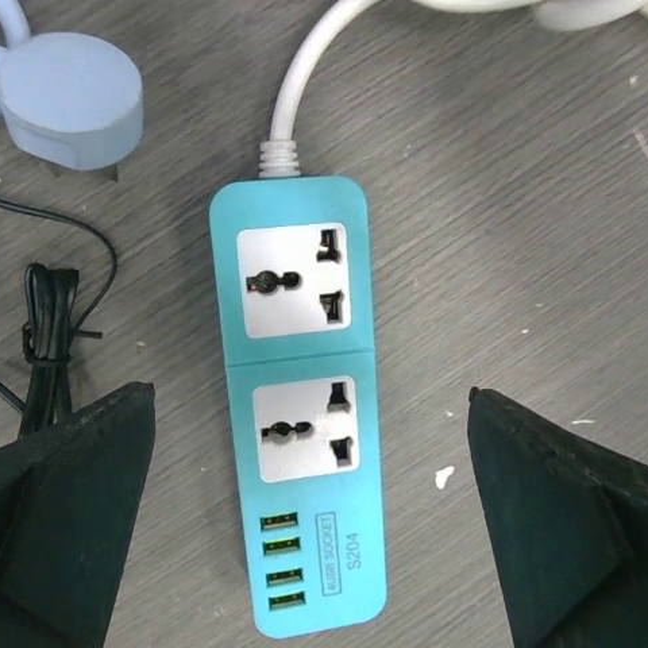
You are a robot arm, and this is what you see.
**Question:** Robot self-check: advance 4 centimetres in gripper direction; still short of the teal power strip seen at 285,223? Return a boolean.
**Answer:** True

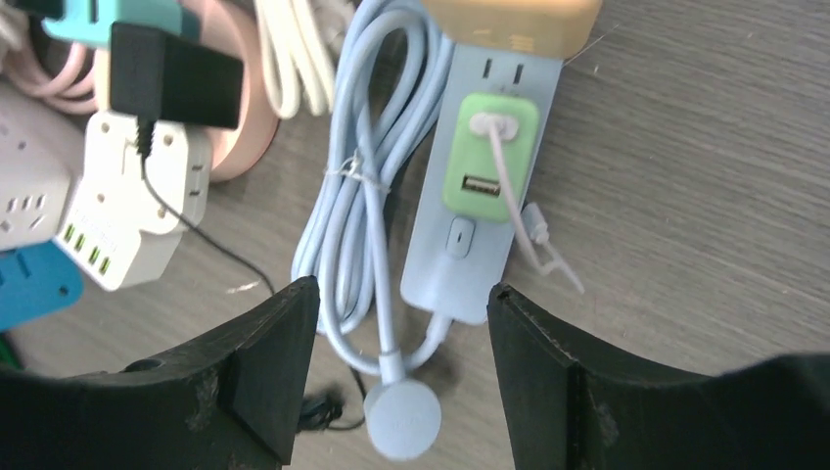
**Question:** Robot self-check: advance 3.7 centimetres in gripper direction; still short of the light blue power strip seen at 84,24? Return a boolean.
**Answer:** True

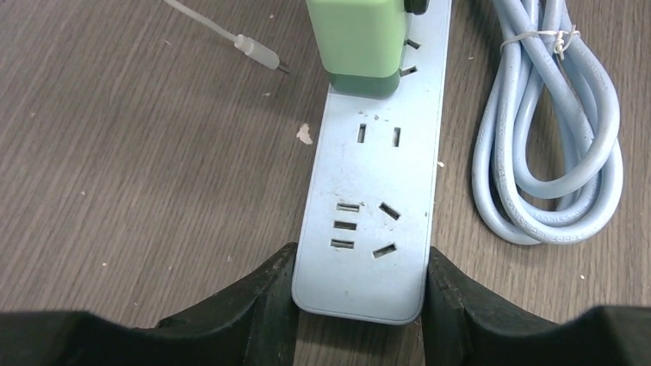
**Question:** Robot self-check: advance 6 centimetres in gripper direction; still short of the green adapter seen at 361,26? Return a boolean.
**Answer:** False

